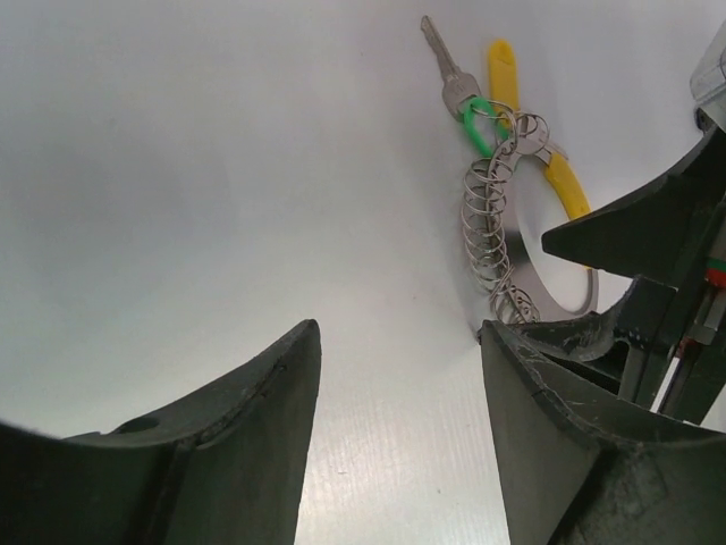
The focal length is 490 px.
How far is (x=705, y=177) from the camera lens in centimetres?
17.9

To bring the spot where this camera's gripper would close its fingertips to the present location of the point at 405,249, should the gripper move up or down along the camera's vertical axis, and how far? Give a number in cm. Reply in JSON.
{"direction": "up", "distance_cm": 2.9}

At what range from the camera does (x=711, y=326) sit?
0.465ft

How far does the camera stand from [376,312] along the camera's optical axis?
218mm

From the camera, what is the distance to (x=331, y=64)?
0.211 meters

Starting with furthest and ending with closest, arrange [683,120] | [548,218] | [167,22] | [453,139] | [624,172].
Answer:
[683,120] → [624,172] → [548,218] → [453,139] → [167,22]

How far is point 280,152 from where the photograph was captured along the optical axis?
197 mm

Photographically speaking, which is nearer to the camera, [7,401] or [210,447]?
[210,447]

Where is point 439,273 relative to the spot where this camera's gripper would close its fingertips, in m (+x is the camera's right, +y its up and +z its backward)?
(0.026, 0.018, -0.089)

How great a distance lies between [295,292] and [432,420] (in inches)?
3.68

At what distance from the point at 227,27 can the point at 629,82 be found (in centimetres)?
29.2

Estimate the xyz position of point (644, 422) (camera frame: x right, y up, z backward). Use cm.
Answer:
(4.2, -2.3, -6.9)

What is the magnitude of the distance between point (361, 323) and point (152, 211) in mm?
92

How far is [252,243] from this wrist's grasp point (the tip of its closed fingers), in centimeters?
7.3

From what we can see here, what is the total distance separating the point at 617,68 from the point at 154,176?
1.045ft

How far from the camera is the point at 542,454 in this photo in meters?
0.081

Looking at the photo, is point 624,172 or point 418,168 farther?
point 624,172

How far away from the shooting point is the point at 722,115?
0.114m

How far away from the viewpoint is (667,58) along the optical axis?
0.374m

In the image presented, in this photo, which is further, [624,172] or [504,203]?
[624,172]

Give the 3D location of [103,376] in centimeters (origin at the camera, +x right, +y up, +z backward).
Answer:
(-8.2, -3.3, -16.3)

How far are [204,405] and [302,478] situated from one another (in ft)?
0.155

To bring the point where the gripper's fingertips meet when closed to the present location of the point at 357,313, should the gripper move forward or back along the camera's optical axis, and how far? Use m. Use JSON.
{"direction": "forward", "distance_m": 0.064}

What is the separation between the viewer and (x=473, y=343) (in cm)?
24.9

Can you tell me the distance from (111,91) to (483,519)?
0.251m

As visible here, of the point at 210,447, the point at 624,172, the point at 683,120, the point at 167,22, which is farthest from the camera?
the point at 683,120

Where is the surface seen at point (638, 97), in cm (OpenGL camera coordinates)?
(20.5, 13.1, -34.7)
